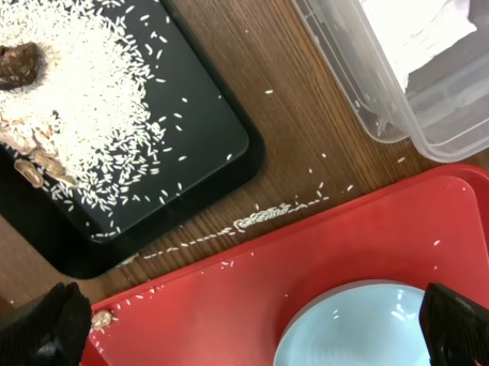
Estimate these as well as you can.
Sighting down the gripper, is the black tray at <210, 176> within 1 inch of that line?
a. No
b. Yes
a
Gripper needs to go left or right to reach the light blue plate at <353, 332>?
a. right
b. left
a
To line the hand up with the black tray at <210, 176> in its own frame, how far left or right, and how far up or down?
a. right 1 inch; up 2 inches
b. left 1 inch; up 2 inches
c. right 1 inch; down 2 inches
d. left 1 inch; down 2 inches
d
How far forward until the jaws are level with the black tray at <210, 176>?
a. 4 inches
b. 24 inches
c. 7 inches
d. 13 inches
c
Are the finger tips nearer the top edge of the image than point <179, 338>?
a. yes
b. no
a
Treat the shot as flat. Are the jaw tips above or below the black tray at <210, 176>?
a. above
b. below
b
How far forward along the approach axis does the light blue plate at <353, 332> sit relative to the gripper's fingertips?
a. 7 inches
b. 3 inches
a
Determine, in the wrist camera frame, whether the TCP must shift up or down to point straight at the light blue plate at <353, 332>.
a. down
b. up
a
